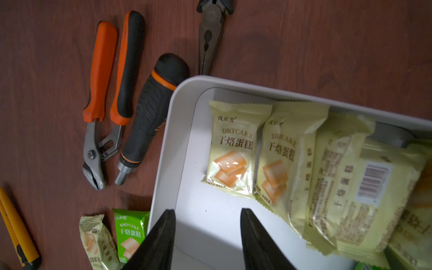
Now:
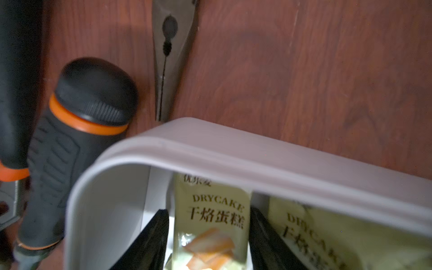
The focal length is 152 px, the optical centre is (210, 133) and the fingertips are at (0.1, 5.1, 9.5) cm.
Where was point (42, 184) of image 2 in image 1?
[143, 116]
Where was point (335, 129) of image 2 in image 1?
[311, 90]
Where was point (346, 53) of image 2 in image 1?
[315, 41]
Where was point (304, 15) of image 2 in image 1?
[286, 21]
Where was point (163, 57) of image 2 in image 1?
[204, 52]
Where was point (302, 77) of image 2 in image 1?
[287, 58]
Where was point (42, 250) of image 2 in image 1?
[133, 164]
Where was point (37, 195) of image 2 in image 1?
[137, 125]
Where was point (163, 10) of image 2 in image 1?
[205, 27]
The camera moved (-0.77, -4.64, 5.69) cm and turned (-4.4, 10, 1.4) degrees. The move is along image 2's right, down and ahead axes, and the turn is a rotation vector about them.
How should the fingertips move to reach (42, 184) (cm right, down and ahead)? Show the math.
Same point in image 1: (143, 116)
Lens distortion: small
Corrected for the turn = (143, 116) rotated by (4.4, -10, -1.4) degrees = (107, 104)
Disparity in y = 104 - 184 = -80 px
Pixels from centre = 104 - 133 = -29 px
Depth = (focal length × move down - pixels from centre × move ahead) / disparity = (152 × (-4.64) - (-29) × 5.69) / (-80) = (-705.28 - (-165.01)) / (-80) = -540.27 / (-80) = 6.8 cm
Right of the camera ≈ -7.6 cm
Down from the camera ≈ 2.1 cm
Offset = (right, down, depth) - fingertips = (-7.6, 2.1, 6.8) - (0.1, 5.1, 9.5) = (-7.7, -3.0, -2.7) cm
Between the fingers? no
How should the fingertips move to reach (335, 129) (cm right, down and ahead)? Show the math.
Same point in image 1: (311, 90)
Lens distortion: small
Corrected for the turn = (311, 90) rotated by (4.4, -10, -1.4) degrees = (277, 80)
Disparity in x = 277 - 335 = -58 px
Pixels from centre = 277 - 210 = 67 px
Depth = (focal length × move right - pixels from centre × move ahead) / disparity = (152 × (-0.77) - 67 × 5.69) / (-58) = (-117.04 - 381.23) / (-58) = -498.27 / (-58) = 8.6 cm
Right of the camera = (x - centre x) × depth / focal length = (335 - 210) × 8.6 / 152 = 7.1 cm
Down from the camera = (y - centre y) × depth / focal length = (129 - 133) × 8.6 / 152 = -0.2 cm
Offset = (right, down, depth) - fingertips = (7.1, -0.2, 8.6) - (0.1, 5.1, 9.5) = (7.0, -5.3, -0.9) cm
Between the fingers? no
